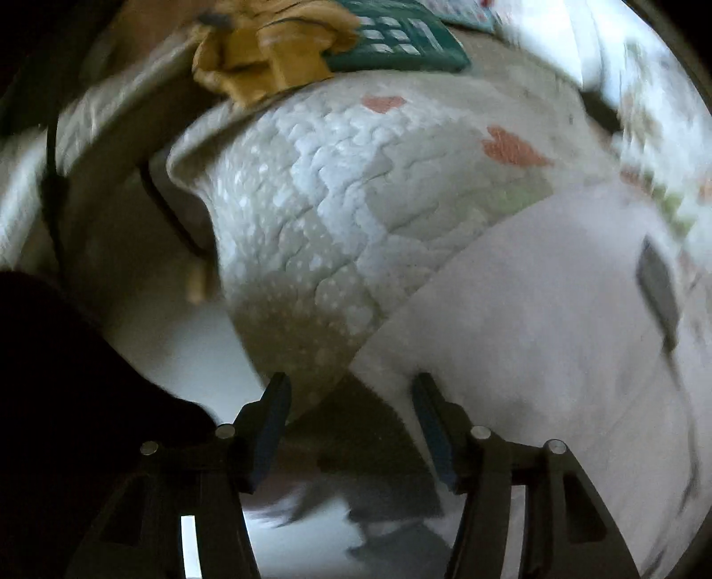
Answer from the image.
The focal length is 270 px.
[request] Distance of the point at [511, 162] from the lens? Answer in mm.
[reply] It's about 176 millimeters away.
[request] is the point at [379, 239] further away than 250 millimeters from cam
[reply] No
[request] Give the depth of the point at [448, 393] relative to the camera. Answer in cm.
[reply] Maybe 10 centimeters.
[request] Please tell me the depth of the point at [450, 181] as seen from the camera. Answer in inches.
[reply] Depth: 6 inches.
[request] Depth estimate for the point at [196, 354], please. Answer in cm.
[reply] 63 centimeters or so.
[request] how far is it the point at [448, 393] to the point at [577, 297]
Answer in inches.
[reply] Roughly 4 inches.
